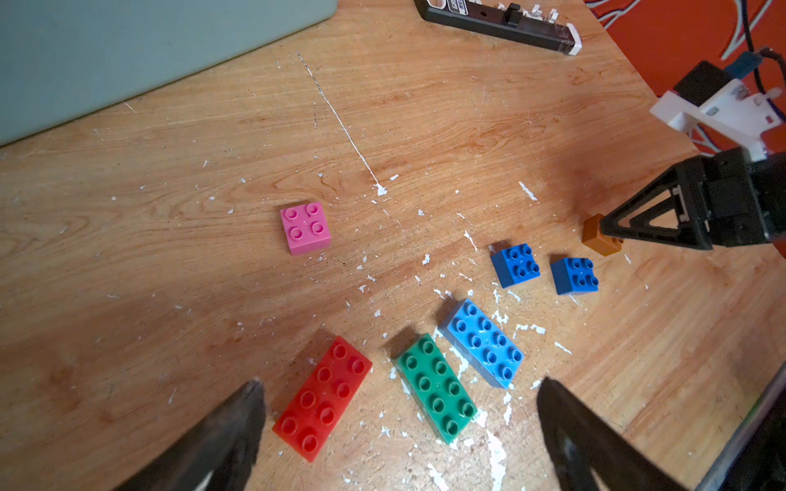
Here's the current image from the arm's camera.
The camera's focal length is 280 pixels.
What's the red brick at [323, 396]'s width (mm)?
32 mm.
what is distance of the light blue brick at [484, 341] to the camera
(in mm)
224 mm.
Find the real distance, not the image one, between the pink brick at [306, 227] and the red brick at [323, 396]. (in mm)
114 mm.
